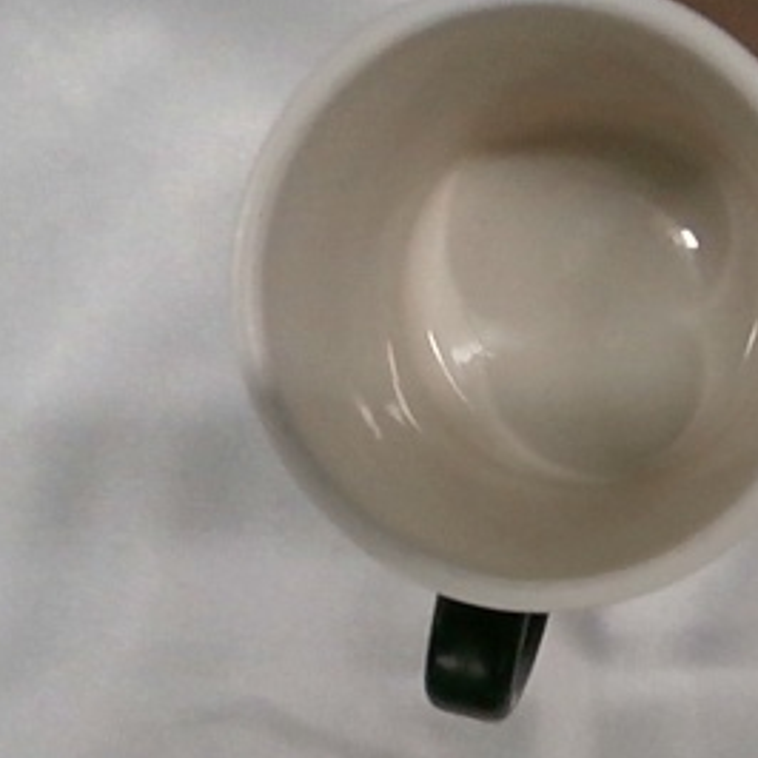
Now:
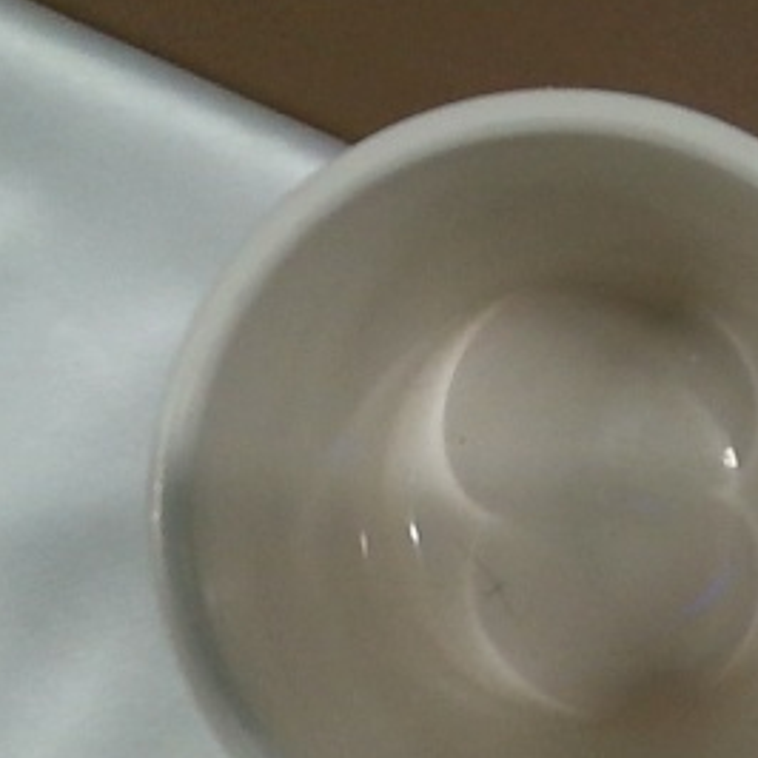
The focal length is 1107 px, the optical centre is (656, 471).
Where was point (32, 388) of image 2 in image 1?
[5, 101]
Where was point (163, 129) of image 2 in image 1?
out of view
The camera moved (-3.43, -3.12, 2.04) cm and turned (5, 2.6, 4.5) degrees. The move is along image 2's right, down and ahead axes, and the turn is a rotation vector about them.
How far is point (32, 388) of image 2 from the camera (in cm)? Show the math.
Same point in image 1: (5, 101)
Lens distortion: too large to triangulate
Estimated depth ≈ 21.3 cm
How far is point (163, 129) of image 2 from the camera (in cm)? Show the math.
Same point in image 1: out of view, so can't triangulate
Estimated depth ≈ 21.2 cm
